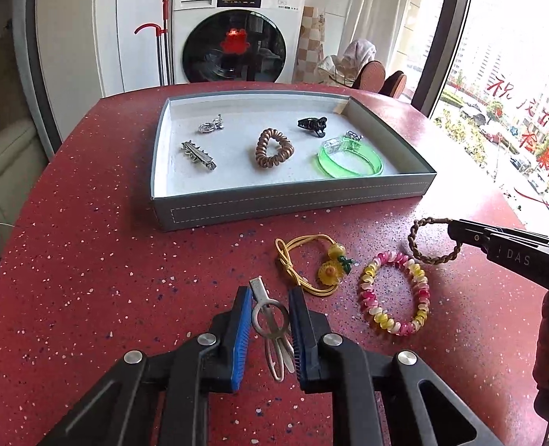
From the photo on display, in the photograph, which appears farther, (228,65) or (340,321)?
(228,65)

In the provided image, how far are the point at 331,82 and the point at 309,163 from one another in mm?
899

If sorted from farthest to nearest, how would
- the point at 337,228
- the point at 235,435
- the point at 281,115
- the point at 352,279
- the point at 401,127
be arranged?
the point at 401,127 > the point at 281,115 > the point at 337,228 > the point at 352,279 > the point at 235,435

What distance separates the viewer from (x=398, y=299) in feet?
0.542

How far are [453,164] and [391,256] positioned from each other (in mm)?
311

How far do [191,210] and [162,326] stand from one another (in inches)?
3.32

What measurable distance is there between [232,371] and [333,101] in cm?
39.5

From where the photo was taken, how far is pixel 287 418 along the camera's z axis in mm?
106

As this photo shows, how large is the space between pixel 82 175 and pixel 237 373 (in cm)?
28.3

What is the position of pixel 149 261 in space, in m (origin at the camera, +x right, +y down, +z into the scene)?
(-0.093, 0.028, 0.162)

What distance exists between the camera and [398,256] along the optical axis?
0.185m

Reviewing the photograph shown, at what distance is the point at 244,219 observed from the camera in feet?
0.644

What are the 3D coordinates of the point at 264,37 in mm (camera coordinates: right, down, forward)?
(-42, -879, 900)

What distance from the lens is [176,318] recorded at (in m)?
0.138

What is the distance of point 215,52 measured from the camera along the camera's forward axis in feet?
2.969

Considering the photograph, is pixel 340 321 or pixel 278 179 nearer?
pixel 340 321

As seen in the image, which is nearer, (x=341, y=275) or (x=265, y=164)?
(x=341, y=275)

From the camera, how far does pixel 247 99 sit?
1.038 feet

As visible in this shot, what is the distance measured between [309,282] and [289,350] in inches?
2.49

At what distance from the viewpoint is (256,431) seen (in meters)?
0.099

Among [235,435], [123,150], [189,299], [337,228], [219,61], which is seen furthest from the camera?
[219,61]

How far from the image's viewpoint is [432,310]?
0.525 ft

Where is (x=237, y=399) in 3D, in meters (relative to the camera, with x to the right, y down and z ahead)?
(-0.021, 0.100, 0.111)
